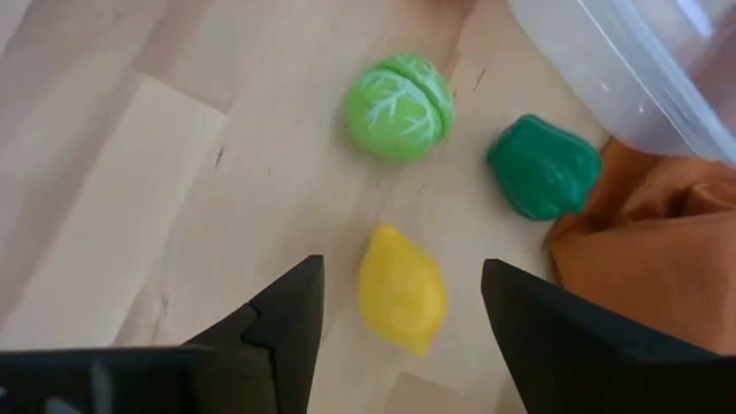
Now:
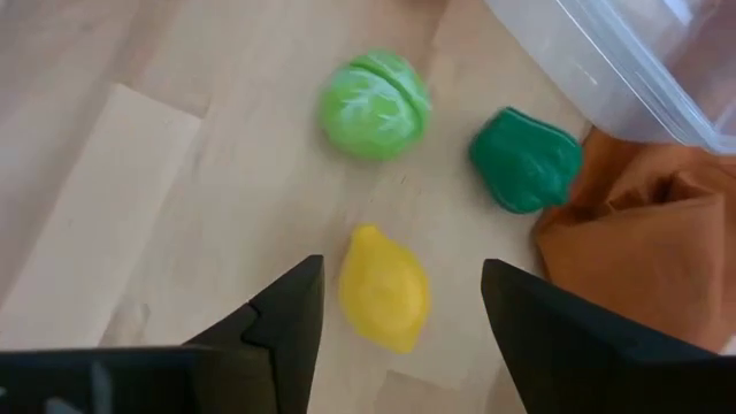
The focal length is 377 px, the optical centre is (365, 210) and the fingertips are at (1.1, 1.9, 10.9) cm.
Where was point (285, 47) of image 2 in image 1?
[311, 45]
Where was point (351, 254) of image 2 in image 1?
[370, 255]
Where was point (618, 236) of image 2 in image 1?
[632, 247]
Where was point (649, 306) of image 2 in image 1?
[664, 317]
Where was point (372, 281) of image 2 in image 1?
[391, 282]
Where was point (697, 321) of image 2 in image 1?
[712, 332]
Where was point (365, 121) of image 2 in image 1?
[391, 123]
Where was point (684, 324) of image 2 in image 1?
[700, 335]
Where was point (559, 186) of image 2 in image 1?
[577, 195]
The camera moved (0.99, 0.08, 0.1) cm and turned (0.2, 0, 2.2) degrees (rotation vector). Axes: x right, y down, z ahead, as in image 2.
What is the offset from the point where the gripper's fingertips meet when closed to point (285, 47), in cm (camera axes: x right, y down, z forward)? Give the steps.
Match in image 1: (311, 45)
Lens distortion: small
Corrected for the turn = (311, 45) rotated by (-0.2, 0, -2.2) degrees = (305, 49)
Disparity in x = 305 - 285 = 20 px
Pixels from centre = 305 - 365 = -60 px
Depth = (focal length * move right - pixels from centre * move ahead) / disparity = (377 * 0.99 - (-60) * 0.1) / 20 = (373.23 - (-6)) / 20 = 379.23 / 20 = 19.0 cm
Right of the camera = (x - centre x) * depth / focal length = (285 - 365) * 19.0 / 377 = -4.0 cm
Down from the camera = (y - centre y) * depth / focal length = (47 - 210) * 19.0 / 377 = -8.2 cm
From the fingertips = (right, down, depth) - fingertips = (-4.0, -8.2, 19.0) - (1.1, 1.9, 10.9) = (-5.1, -10.1, 8.1) cm
Between the fingers? no
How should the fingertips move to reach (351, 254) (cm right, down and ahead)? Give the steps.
Match in image 1: (370, 255)
Lens distortion: small
Corrected for the turn = (370, 255) rotated by (-0.2, 0, -2.2) degrees = (372, 256)
Disparity in x = 372 - 351 = 21 px
Pixels from centre = 372 - 365 = 7 px
Depth = (focal length * move right - pixels from centre * move ahead) / disparity = (377 * 0.99 - 7 * 0.1) / 21 = (373.23 - 0.7) / 21 = 372.53 / 21 = 17.7 cm
Right of the camera = (x - centre x) * depth / focal length = (351 - 365) * 17.7 / 377 = -0.7 cm
Down from the camera = (y - centre y) * depth / focal length = (254 - 210) * 17.7 / 377 = 2.1 cm
From the fingertips = (right, down, depth) - fingertips = (-0.7, 2.1, 17.7) - (1.1, 1.9, 10.9) = (-1.8, 0.2, 6.8) cm
Between the fingers? no
